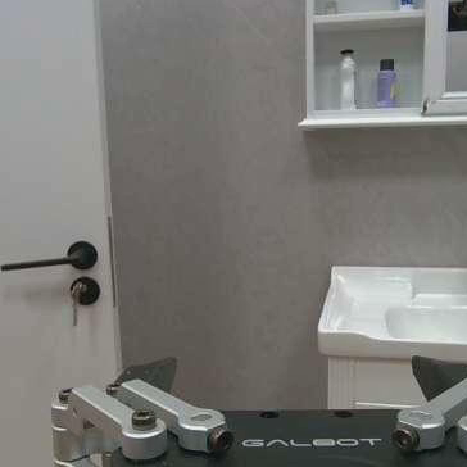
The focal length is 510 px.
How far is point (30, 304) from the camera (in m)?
0.91
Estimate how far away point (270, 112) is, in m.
1.35
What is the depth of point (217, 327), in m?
1.48
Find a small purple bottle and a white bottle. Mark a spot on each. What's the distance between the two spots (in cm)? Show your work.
Small purple bottle: pixel (388, 77), depth ~ 121.9 cm
White bottle: pixel (348, 64), depth ~ 123.2 cm
Difference across the image ~ 10.1 cm
Depth difference = 123.2 - 121.9 = 1.3 cm
Distance = sqrt(difference across the image**2 + depth difference**2) = sqrt(10.1**2 + 1.3**2) = 10.2 cm
